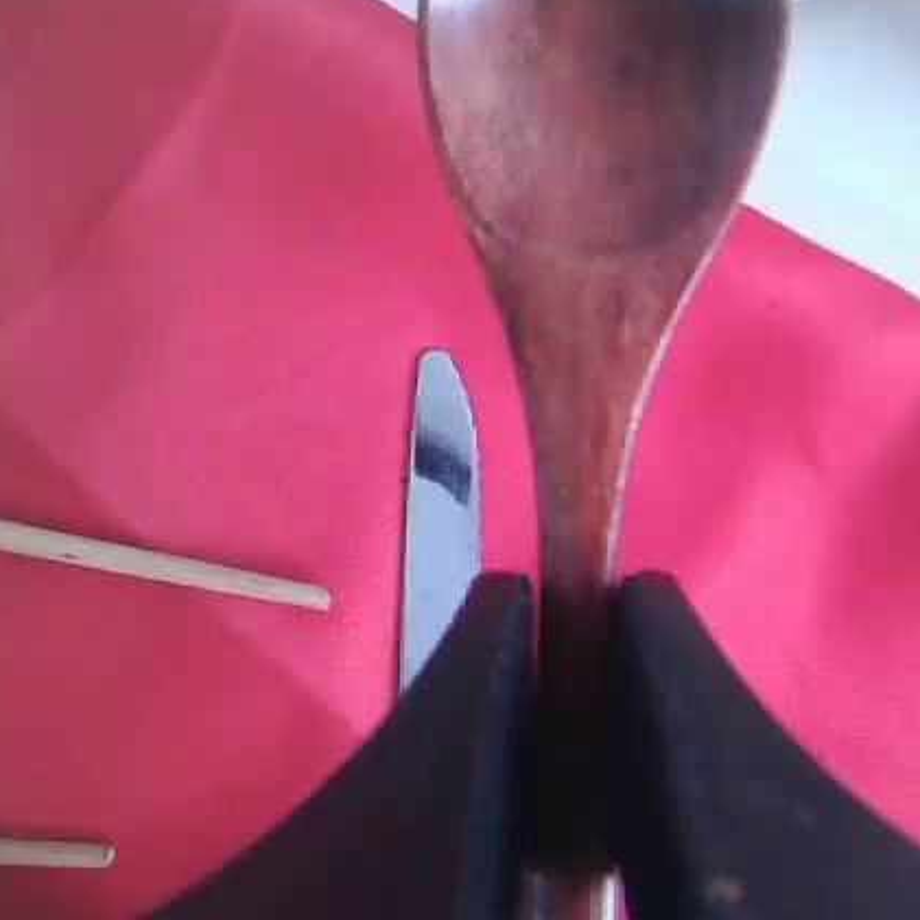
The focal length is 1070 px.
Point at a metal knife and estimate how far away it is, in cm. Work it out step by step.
Pixel: (444, 470)
Edge pixels: (408, 519), (480, 523)
Size in pixels = √((480 - 408)² + (523 - 519)²) = 72 px
Physical size ≈ 1.7 cm
Distance = focal length · physical size / size in pixels = 1070 · 1.7 / 72 = 25.3 cm
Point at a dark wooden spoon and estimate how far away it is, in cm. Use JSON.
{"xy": [604, 7], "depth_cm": 9.9}
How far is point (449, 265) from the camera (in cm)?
25.9
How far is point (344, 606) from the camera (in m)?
0.242
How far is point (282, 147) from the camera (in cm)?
27.3
